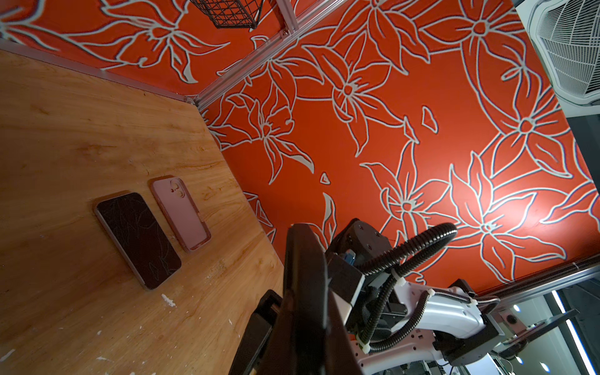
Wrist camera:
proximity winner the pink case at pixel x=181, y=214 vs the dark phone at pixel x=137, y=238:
The dark phone
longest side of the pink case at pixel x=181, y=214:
15.2 cm
